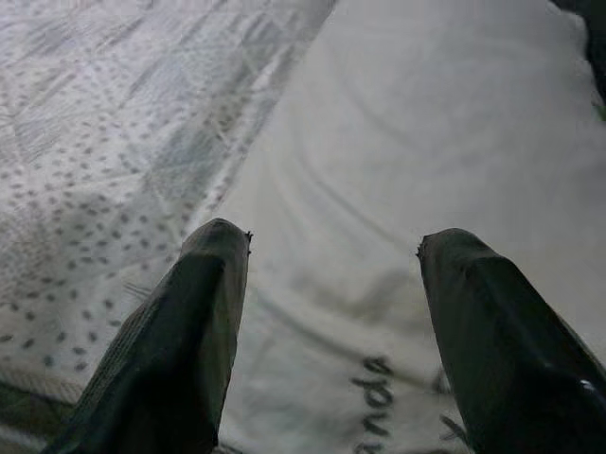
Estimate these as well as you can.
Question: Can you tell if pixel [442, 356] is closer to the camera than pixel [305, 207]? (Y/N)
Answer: Y

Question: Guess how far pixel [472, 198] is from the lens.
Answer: about 23.2 cm

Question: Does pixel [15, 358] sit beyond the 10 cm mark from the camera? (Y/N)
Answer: Y

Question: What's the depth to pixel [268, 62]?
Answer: about 57.2 cm

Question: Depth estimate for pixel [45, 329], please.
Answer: about 29.9 cm

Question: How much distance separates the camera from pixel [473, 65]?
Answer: about 31.3 cm

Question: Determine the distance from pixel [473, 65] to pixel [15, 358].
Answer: about 41.8 cm

